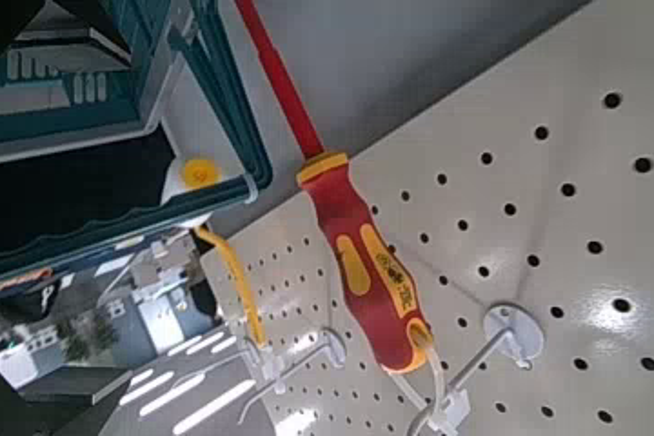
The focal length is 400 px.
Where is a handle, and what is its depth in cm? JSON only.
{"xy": [378, 282], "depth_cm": 16.0}
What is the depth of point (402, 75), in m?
0.253
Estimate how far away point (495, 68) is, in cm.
18.8
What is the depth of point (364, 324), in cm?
16.4
